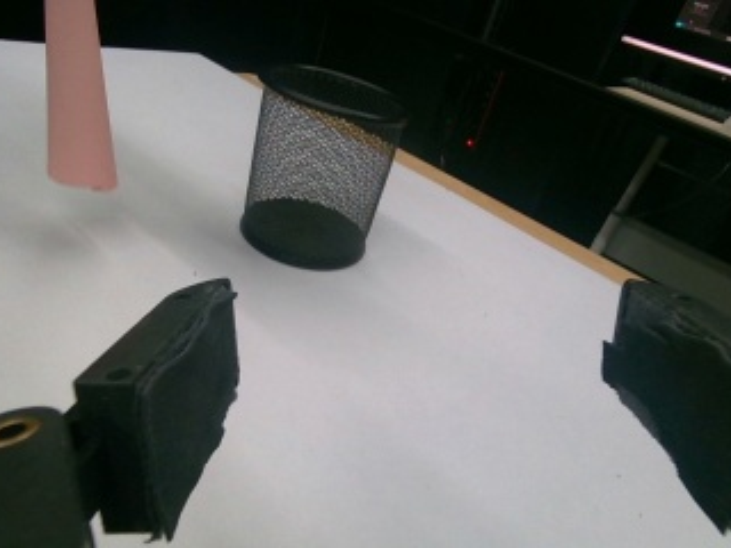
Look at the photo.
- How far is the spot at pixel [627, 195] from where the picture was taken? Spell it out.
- Five feet
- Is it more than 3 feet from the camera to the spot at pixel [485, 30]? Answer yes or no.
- Yes
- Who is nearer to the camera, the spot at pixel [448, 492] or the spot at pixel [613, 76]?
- The spot at pixel [448, 492]
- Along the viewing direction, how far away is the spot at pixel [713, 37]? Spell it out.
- Four feet
